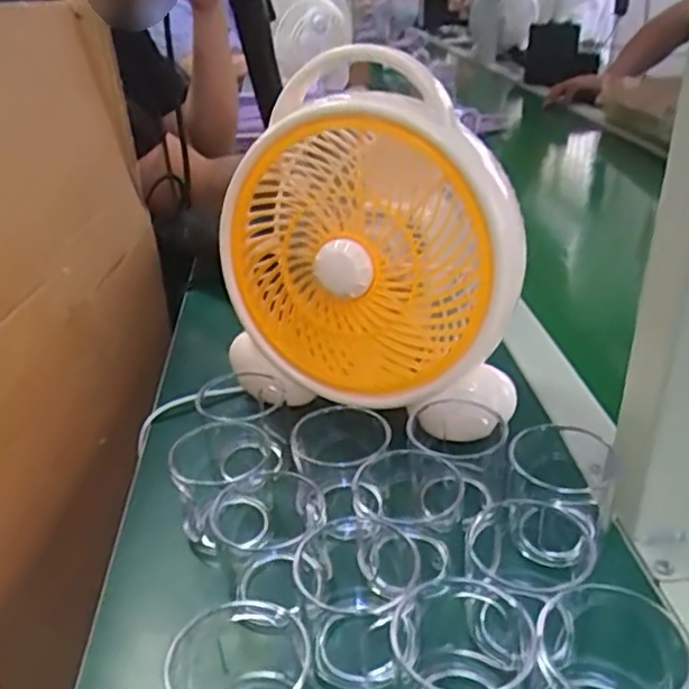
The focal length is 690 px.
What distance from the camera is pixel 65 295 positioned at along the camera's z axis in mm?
722

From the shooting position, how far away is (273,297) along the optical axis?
1.772 feet

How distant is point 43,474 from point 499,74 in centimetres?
197.3

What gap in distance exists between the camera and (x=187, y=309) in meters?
0.74

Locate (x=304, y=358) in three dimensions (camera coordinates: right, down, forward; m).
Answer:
(-0.029, 0.010, 0.508)

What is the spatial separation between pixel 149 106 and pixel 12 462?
1.501 feet

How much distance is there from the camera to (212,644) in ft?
1.10

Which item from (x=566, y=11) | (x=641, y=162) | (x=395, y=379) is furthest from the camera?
(x=566, y=11)

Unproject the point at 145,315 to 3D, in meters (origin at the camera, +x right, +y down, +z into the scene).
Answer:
(-0.209, -0.030, 0.726)

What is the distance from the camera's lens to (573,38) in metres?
1.39

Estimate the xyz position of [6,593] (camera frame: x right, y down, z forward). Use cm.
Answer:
(-32.4, 23.8, 66.1)

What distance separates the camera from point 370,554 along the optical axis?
383 millimetres

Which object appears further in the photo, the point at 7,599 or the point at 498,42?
the point at 498,42

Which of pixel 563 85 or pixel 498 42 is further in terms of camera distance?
pixel 498 42

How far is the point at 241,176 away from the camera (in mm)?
461

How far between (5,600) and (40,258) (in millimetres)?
338

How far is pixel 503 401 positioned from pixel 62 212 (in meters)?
0.50

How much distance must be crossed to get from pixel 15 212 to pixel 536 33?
141.0 centimetres

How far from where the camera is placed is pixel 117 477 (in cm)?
69.5

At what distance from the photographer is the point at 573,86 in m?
1.54

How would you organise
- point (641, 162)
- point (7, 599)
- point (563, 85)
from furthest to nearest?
point (563, 85) → point (641, 162) → point (7, 599)

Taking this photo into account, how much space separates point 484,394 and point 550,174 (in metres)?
1.61

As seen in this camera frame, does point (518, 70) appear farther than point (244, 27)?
Yes
